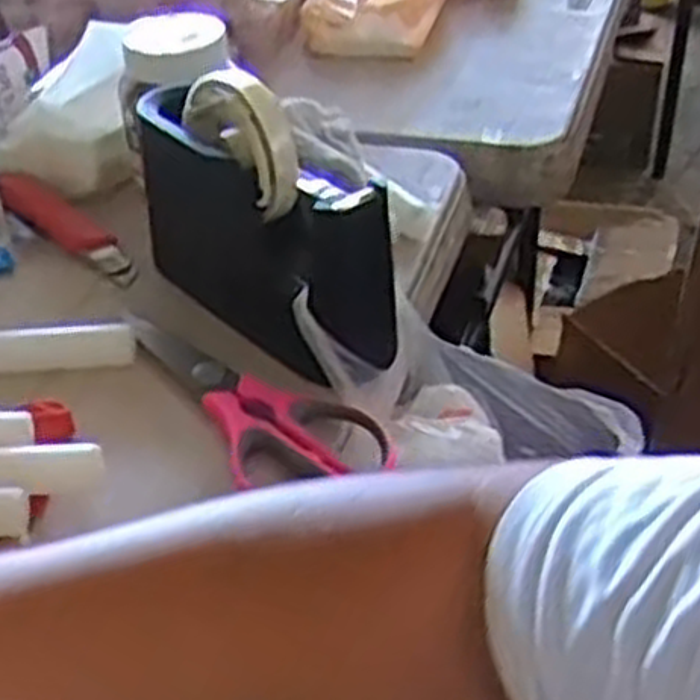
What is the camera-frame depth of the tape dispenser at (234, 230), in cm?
60.1
